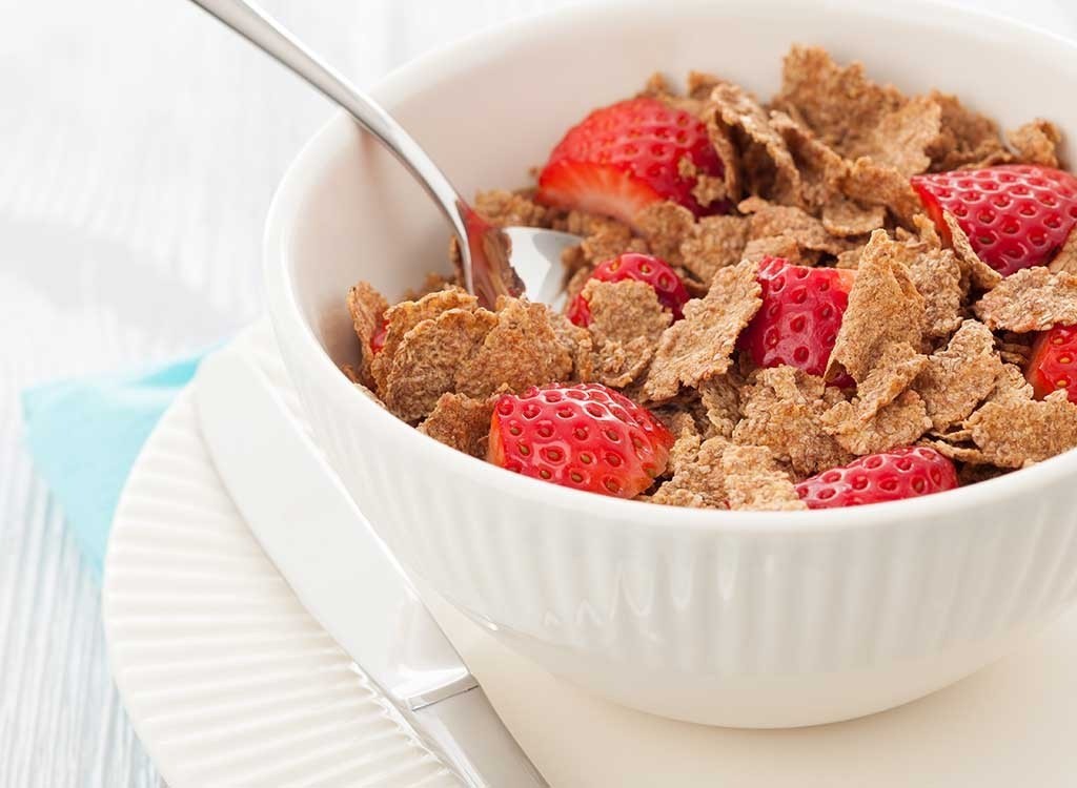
Could you tell me how far apart the red strawberry near column 629, row 161 and the light blue cloth near column 96, row 440 really are? Give it in mm. Roughly is fine. Number only.
128

